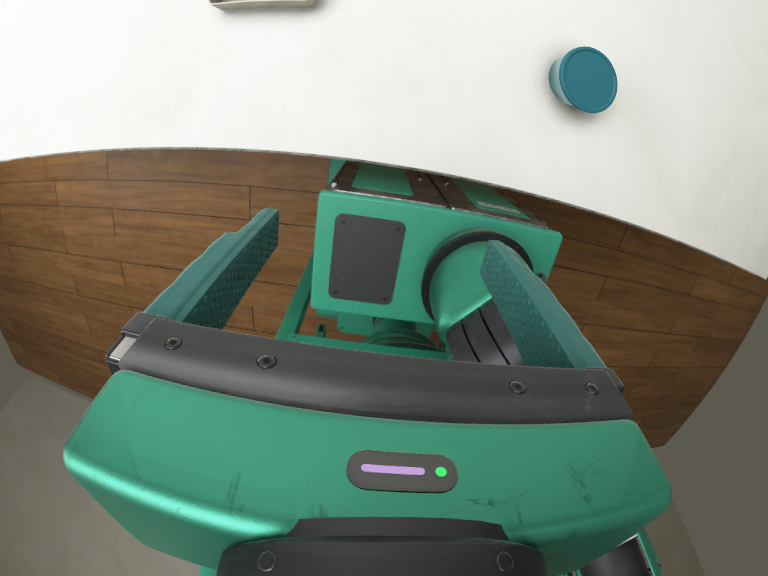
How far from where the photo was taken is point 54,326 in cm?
160.1

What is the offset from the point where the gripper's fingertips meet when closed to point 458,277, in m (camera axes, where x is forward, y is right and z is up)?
(0.240, 0.099, -0.015)

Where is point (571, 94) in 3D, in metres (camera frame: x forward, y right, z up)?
(0.390, 0.271, 0.280)

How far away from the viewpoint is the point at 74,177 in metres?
1.14

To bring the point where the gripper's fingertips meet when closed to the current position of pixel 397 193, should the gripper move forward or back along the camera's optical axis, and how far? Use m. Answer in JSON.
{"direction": "forward", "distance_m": 0.330}

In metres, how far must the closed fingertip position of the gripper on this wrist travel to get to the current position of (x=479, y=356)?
0.19

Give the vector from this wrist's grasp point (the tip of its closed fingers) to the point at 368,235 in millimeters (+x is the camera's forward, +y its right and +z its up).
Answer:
(306, -23, 50)

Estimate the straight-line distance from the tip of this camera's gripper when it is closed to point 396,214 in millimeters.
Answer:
302

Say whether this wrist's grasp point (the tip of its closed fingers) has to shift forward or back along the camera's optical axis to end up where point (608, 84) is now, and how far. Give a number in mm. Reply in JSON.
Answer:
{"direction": "forward", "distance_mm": 168}

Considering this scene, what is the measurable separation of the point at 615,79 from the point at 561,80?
0.329 ft

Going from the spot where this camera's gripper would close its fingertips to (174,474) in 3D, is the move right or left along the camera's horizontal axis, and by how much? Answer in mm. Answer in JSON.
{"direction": "left", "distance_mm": 33}

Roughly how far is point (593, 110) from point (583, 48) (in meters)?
0.10

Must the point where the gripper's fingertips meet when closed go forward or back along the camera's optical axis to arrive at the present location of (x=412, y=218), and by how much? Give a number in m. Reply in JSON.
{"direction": "forward", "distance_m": 0.294}

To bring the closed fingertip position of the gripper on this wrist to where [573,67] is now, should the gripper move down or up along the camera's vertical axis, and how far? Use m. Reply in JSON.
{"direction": "up", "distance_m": 0.288}

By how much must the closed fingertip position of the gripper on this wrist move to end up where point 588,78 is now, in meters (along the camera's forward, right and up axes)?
(0.168, 0.300, 0.278)

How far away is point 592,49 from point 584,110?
0.10 meters

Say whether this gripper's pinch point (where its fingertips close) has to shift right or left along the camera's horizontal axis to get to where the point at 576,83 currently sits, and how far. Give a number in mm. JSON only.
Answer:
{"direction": "right", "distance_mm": 279}

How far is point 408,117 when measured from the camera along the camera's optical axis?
1.558ft

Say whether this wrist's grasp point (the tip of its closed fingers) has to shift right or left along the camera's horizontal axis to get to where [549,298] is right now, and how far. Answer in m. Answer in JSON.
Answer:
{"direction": "right", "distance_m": 0.077}

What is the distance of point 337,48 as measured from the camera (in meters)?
0.42
